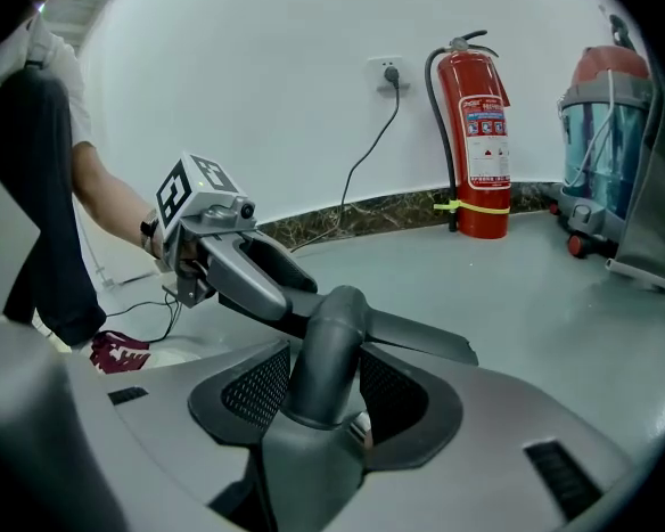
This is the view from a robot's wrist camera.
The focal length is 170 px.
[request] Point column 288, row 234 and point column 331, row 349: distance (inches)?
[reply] roughly 18.3 inches
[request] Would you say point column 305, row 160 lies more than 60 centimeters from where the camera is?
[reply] No
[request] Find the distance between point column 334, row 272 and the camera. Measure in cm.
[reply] I'd estimate 36.2 centimeters.
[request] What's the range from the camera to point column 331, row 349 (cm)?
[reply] Point column 331, row 349 sits about 10.6 centimeters away.
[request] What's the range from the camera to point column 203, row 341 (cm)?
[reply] 25.0 centimeters, roughly.
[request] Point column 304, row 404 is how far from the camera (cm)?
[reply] Estimated at 9.3 centimeters.
